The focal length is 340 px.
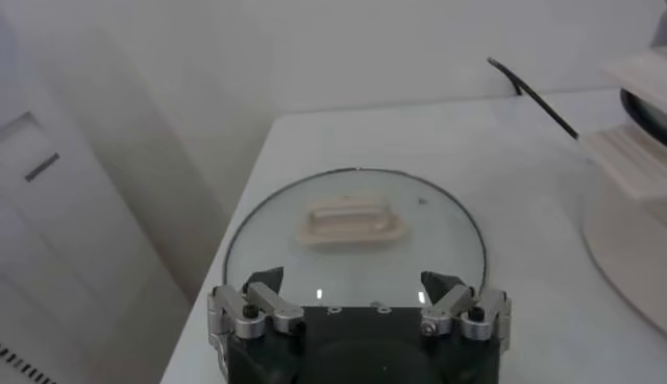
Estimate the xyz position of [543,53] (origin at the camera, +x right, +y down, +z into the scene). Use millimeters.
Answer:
(346, -232, 564)

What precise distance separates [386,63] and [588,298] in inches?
17.37

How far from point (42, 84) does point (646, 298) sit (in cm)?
73.6

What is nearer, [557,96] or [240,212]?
[240,212]

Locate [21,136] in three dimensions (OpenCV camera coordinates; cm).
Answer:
(-41.1, -7.5, 44.4)

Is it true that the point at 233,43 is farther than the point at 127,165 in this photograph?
No

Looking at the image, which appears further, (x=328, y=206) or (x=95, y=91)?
(x=95, y=91)

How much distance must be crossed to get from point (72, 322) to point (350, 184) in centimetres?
44.5

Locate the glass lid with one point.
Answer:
[354,223]

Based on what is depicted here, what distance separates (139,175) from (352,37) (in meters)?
0.536

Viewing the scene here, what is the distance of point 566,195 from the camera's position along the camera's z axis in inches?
15.56

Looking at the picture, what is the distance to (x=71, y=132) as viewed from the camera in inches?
20.43

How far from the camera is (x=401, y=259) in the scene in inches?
13.58

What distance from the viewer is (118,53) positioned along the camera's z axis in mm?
577

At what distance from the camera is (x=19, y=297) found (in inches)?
16.50

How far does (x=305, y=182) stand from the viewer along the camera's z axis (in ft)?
1.521

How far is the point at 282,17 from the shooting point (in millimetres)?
536

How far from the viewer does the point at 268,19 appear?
539 millimetres
